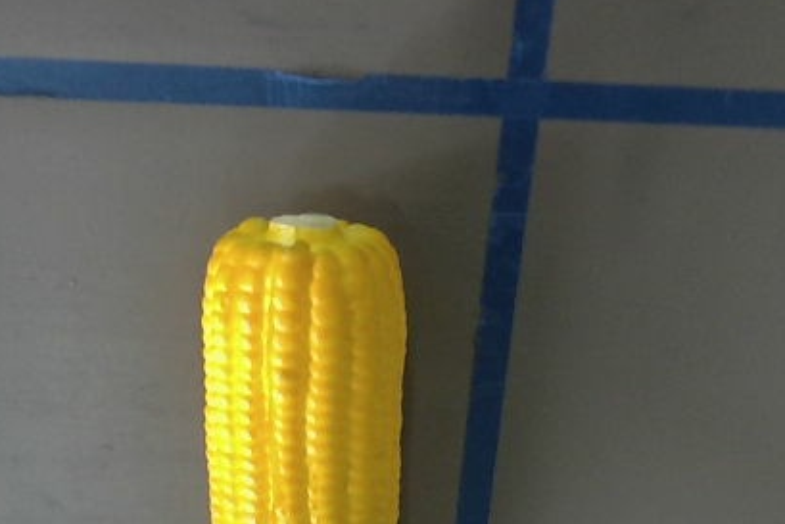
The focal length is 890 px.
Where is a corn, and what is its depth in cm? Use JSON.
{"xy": [306, 308], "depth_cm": 19.9}
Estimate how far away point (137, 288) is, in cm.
24.5
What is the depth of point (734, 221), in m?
0.24
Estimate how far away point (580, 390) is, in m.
0.26
